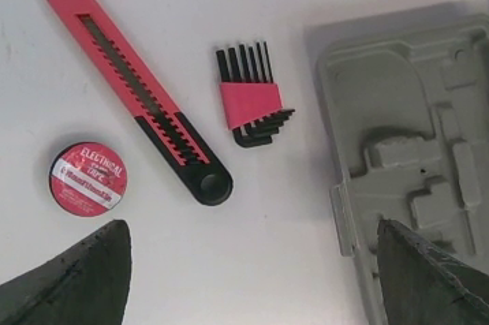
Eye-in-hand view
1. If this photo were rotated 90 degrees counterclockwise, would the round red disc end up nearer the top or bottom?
bottom
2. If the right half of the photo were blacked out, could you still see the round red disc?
yes
